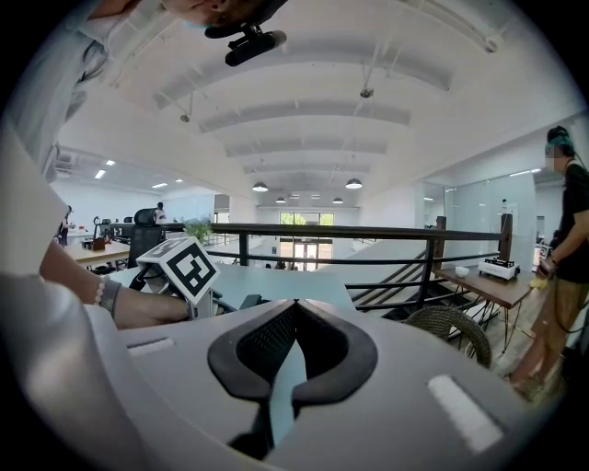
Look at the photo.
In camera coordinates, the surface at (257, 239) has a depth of 23.1 ft.
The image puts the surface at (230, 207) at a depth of 17.9 ft.
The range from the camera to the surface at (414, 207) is 9.6 ft.
